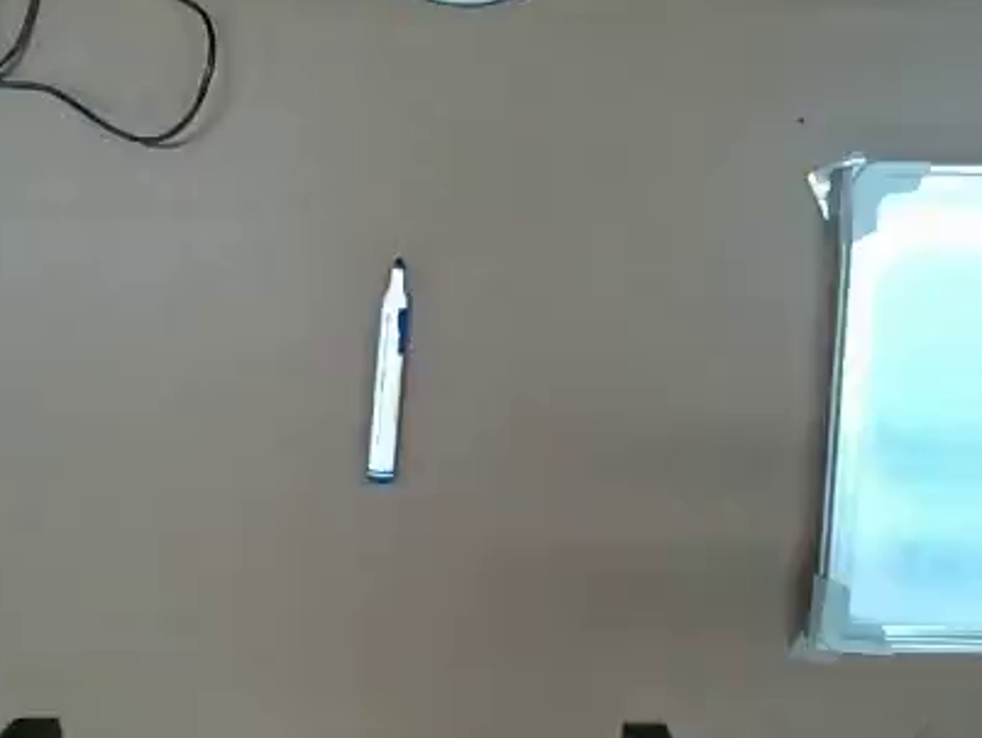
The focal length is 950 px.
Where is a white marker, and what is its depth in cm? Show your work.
Pixel: (387, 372)
Opposite edges: (381, 483), (400, 256)
Apparent size = sqrt((400 - 381)**2 + (483 - 256)**2) = 228 px
Physical size ~ 13.8 cm
Distance from the camera = focal length * physical size / apparent size = 950 * 13.8 / 228 = 57.5 cm
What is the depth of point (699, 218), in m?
0.570
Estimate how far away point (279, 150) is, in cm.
57.4
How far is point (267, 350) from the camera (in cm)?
58.6
